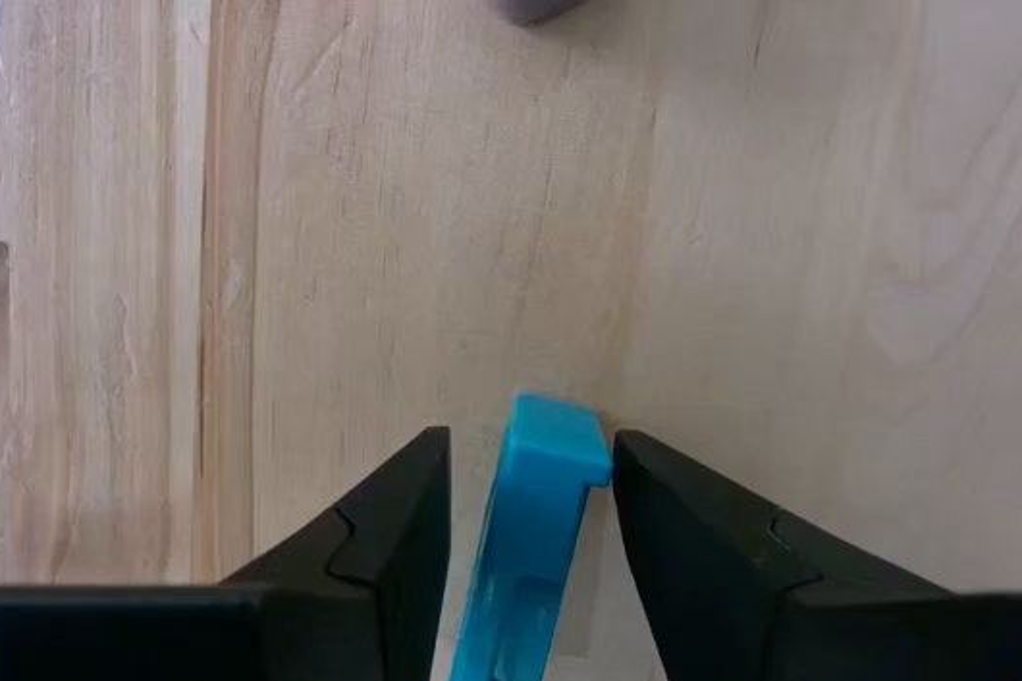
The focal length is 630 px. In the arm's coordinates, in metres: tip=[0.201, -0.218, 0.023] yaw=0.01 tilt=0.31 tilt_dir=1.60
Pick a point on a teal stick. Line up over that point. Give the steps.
Teal stick: at (529, 521)
Spot straight below the gripper: (529, 462)
Gap right in the image ≈ -0.002 m
Gap up in the image ≈ -0.005 m
Image right, in the arm's axes = (cos(yaw), sin(yaw)) = (cos(0.01), sin(0.01)) = (1.000, 0.010)
Image up, in the arm's axes = (-sin(yaw), cos(yaw)) = (-0.010, 1.000)
Move = gap right × image right + gap up × image up = -0.002 × (1.000, 0.010) + (-0.005) × (-0.010, 1.000) = (-0.002, -0.005) m
New position = tip + move = (0.201, -0.218) + (-0.002, -0.005) = (0.199, -0.223) m
Distance to move = √((-0.002)² + (-0.005)²) = 0.005 m
Lined up before the move (within 0.02 m)? 0.005 < 0.02, so yes
